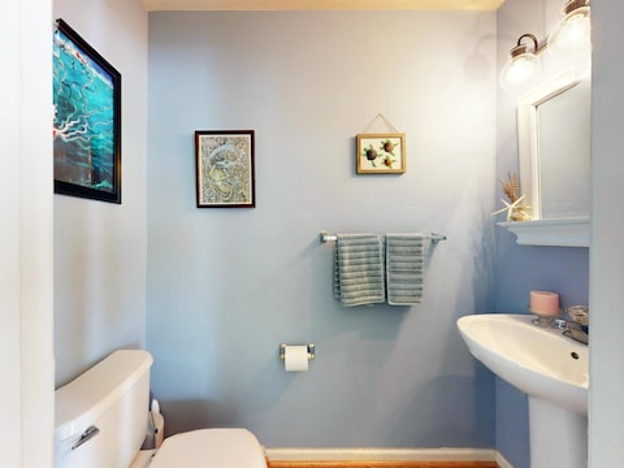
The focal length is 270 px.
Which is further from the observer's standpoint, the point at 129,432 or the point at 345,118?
the point at 345,118

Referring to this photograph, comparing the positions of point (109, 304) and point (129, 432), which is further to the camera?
point (109, 304)

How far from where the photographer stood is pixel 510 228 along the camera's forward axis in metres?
1.31

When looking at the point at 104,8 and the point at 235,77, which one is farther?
the point at 235,77

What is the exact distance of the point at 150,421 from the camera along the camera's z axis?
3.99 ft

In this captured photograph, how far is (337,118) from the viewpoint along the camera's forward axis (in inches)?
59.7

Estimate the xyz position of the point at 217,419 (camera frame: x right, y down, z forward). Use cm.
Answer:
(-52, 101, 145)

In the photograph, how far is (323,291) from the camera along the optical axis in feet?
5.00

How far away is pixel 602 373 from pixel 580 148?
1.14m

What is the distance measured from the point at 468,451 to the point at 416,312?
79 centimetres

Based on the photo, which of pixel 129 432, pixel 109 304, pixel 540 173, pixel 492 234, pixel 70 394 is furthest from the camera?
pixel 492 234

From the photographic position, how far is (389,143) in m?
1.52

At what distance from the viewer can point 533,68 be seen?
1305 mm

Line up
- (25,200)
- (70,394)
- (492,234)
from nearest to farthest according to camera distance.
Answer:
(25,200) → (70,394) → (492,234)

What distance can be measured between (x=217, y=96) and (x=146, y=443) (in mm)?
1752

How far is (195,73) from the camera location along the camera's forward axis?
1440 mm

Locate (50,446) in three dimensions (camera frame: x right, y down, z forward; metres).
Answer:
(-0.41, 0.33, 0.40)

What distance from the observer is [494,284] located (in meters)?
1.58

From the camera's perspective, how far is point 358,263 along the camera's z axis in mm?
1466

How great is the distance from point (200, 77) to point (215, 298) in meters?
1.21

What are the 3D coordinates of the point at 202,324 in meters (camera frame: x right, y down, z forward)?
(-0.62, 0.50, 1.47)

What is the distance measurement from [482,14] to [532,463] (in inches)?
81.6

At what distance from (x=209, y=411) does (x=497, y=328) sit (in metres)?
1.47
